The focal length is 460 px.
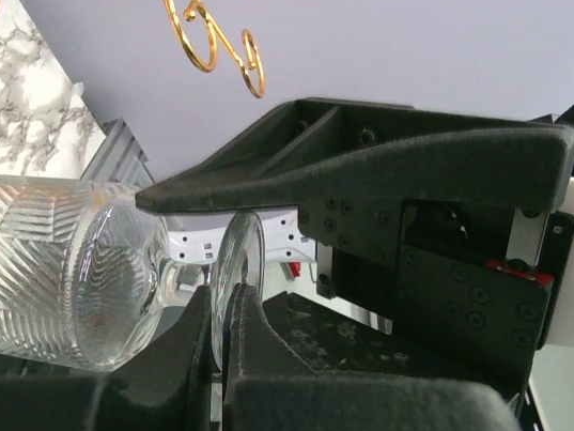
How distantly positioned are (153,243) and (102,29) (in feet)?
2.01

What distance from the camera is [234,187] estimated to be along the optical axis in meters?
0.14

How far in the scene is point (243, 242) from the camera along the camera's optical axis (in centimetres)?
15.4

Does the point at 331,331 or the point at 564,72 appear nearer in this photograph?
the point at 331,331

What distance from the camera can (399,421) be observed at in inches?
1.26

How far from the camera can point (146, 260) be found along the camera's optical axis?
0.15 metres

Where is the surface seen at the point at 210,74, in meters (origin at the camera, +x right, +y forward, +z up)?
(-0.117, 0.698, 0.212)

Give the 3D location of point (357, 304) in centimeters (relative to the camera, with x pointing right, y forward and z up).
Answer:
(3.1, 20.7, -3.9)

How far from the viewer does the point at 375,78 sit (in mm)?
688

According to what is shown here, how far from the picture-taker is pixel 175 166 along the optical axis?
835 millimetres

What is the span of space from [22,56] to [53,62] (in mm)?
59

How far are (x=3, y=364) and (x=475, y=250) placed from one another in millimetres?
486

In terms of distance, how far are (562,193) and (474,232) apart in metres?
0.04

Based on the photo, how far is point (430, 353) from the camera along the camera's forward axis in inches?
6.78

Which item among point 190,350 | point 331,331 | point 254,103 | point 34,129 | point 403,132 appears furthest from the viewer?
point 254,103

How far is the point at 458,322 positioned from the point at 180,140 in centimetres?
69.2

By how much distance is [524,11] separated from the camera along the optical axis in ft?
2.02

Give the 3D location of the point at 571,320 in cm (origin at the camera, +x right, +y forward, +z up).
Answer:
(9.0, 15.3, -3.4)

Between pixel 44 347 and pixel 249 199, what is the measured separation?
0.252 ft

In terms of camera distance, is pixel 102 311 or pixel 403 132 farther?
pixel 403 132

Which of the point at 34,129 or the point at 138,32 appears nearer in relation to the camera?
the point at 34,129

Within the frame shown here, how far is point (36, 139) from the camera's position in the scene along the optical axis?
0.57 metres

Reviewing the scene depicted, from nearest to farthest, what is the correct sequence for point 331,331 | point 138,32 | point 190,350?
point 190,350, point 331,331, point 138,32
